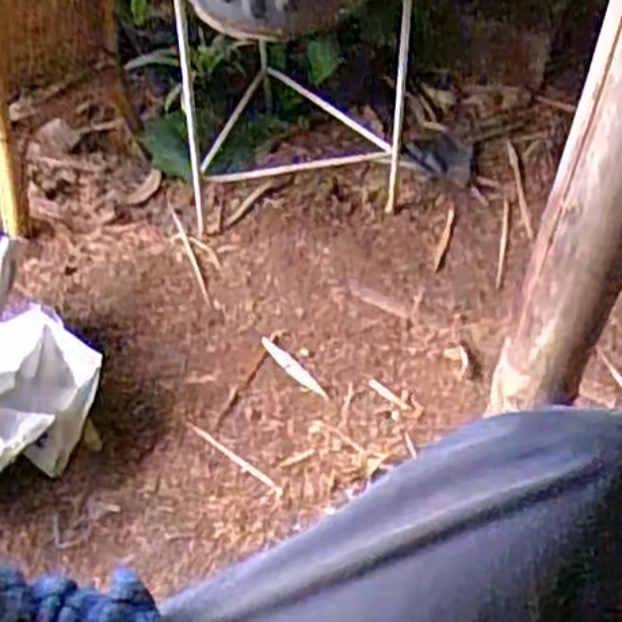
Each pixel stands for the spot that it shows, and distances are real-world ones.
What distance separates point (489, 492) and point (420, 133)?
0.887 m

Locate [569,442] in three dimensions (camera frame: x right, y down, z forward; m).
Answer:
(0.130, 0.066, 0.460)

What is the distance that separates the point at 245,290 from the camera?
1.115 metres

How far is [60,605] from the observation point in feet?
1.377

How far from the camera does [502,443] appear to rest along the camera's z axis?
46.8 centimetres

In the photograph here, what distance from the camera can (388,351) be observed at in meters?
1.043

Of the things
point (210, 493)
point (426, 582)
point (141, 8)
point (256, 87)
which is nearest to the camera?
point (426, 582)

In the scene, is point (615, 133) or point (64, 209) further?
point (64, 209)

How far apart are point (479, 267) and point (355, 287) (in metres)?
0.168

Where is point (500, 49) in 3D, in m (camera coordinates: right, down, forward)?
(0.271, -0.373, 1.329)

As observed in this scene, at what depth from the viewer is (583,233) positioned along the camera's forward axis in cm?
57.7

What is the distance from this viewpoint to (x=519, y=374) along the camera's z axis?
0.706 metres

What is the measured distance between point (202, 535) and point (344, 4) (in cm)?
63.9

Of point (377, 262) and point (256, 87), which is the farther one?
point (256, 87)

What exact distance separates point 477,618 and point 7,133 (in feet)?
2.779

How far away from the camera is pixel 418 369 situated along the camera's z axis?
1033mm

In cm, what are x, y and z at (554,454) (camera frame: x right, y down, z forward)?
(12.2, 7.2, 45.7)

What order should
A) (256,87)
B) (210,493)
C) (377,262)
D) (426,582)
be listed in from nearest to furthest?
(426,582), (210,493), (377,262), (256,87)

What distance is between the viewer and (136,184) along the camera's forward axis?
1.293 metres

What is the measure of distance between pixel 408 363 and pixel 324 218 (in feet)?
0.820

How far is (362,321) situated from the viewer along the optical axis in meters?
1.078

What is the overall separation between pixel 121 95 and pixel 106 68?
0.040 meters

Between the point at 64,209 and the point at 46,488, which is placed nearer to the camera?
the point at 46,488
